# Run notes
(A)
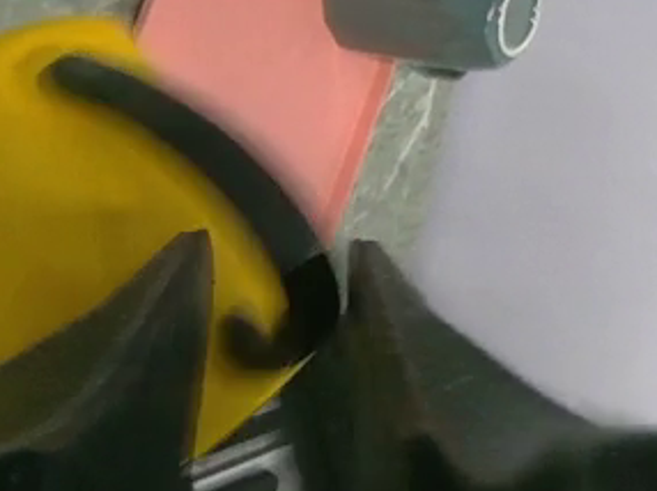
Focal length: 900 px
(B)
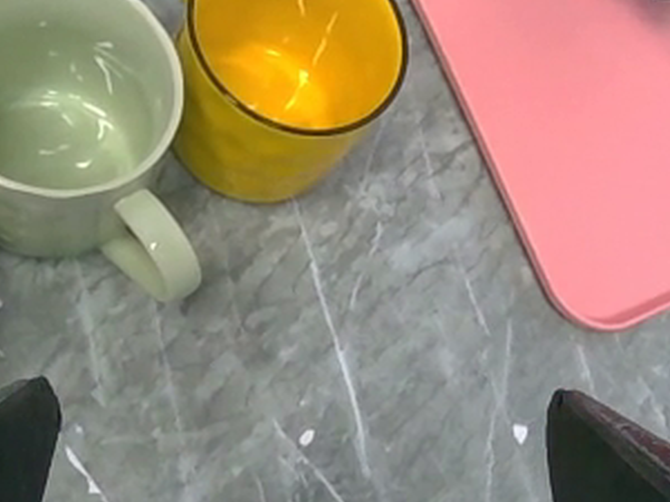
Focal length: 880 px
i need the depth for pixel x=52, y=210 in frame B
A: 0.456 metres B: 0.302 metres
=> B
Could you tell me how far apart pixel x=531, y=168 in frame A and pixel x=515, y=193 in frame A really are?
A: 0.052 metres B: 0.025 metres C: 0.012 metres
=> B
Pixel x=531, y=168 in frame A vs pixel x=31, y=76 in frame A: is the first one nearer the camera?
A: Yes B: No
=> B
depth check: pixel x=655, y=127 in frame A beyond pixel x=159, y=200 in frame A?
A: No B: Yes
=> B
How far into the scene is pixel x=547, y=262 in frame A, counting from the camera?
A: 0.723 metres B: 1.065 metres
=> A
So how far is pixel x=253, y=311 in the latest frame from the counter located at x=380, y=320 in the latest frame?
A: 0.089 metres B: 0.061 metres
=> B
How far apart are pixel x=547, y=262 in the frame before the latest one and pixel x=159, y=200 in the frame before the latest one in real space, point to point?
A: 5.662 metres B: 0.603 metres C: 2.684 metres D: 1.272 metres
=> B
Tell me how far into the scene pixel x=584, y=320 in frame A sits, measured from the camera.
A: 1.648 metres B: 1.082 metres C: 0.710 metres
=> C
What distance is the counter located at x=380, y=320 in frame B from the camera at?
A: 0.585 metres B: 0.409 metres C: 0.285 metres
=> B
